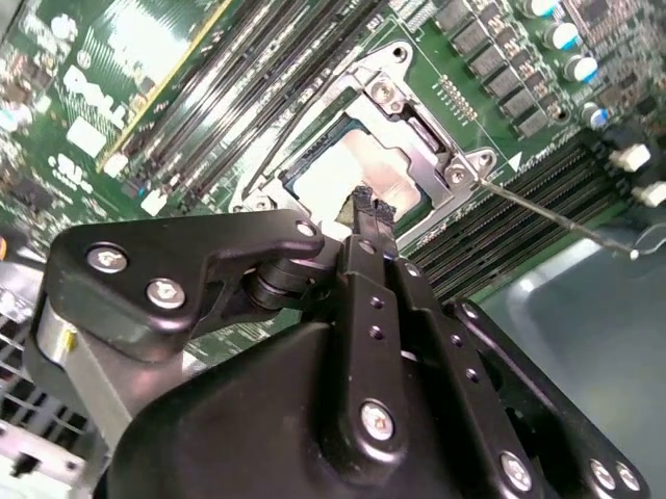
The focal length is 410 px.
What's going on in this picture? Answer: A black mechanical gripper is positioned above a green computer motherboard, with its fingertips near a shiny metal chip held in a socket and long memory slots on either side.
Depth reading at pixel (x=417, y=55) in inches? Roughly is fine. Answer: 6
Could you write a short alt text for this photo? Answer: A black robotic gripper reaches over the processor socket of a green circuit board.
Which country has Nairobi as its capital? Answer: Kenya
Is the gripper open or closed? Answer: It looks mostly closed.
